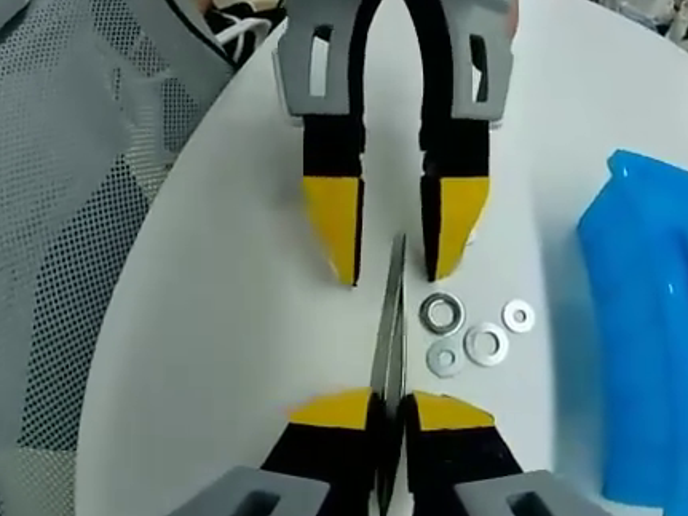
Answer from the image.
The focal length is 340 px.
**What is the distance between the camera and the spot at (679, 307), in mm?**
123

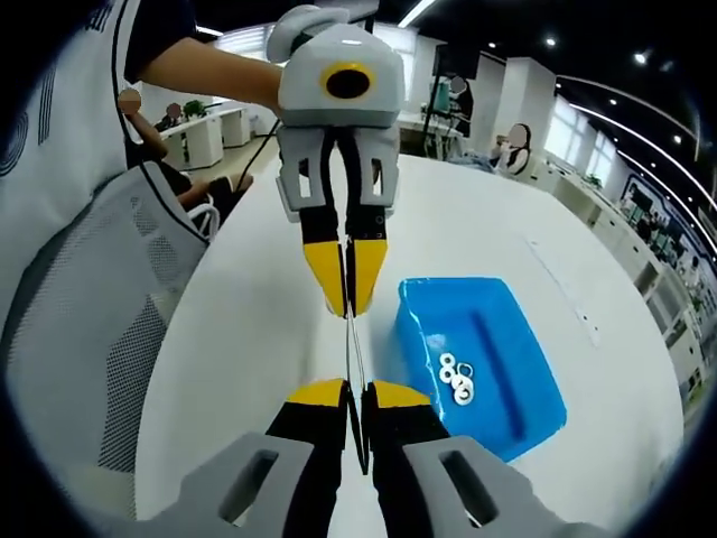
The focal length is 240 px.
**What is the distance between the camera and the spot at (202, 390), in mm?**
153

